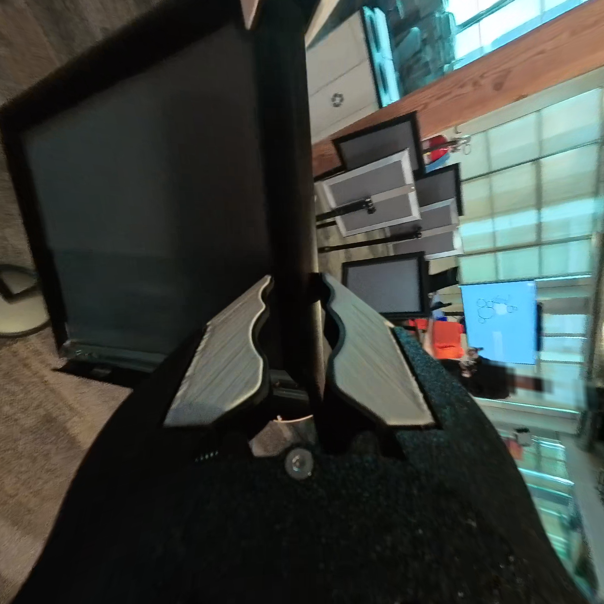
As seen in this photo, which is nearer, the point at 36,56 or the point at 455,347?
the point at 36,56

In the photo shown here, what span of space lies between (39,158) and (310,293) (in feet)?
0.964

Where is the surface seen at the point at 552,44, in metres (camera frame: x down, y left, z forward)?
(-0.815, -0.795, 0.803)

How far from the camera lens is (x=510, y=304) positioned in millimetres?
4187

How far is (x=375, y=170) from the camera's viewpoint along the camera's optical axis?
85.7 centimetres

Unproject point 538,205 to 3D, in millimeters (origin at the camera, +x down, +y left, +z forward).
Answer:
(-1724, -4226, 4530)

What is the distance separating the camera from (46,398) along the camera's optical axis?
2.953 ft

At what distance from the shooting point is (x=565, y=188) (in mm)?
4254

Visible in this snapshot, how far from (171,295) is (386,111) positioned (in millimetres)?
1294

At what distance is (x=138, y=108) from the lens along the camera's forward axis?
0.583 feet

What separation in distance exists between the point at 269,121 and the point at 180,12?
0.095 m

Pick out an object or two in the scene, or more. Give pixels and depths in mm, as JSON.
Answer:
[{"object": "blue screen", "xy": [500, 330], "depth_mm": 4462}, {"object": "wooden beam", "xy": [474, 88], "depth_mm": 934}]

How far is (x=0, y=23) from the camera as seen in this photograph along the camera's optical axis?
869mm

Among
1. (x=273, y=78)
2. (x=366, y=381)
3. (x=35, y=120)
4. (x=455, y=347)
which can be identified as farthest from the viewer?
(x=455, y=347)

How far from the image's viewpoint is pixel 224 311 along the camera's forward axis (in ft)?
0.338

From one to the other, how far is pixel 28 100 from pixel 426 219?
122.8cm

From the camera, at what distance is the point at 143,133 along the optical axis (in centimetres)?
18.0

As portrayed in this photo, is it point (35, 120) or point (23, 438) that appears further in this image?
point (23, 438)
